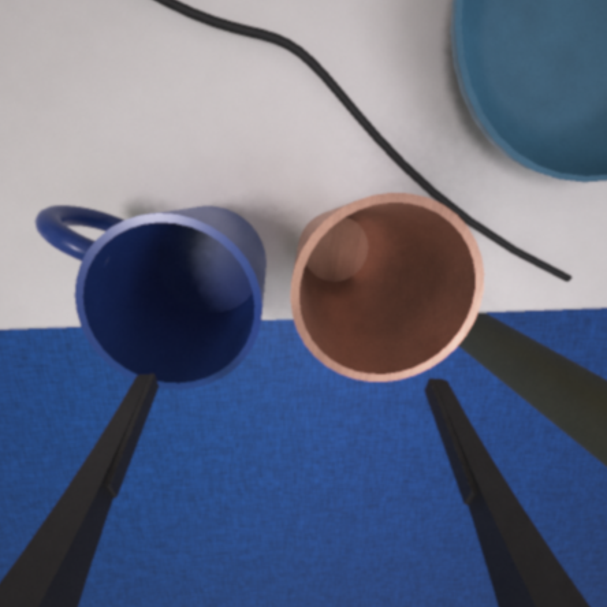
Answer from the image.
Query: Taking 3.9 inches as the threshold, is the mug at (x=164, y=289) beyond it from the camera?
Result: yes
Query: the depth at the cup at (x=386, y=286)? (Unit: inches)
Result: 7.6 inches
Query: Camera distance of the bowl at (x=568, y=43)? (Unit: inches)
Result: 8.0 inches
Query: Can you tell me which is farther away, point (x=444, y=144) or point (x=148, y=361)?
Result: point (x=444, y=144)
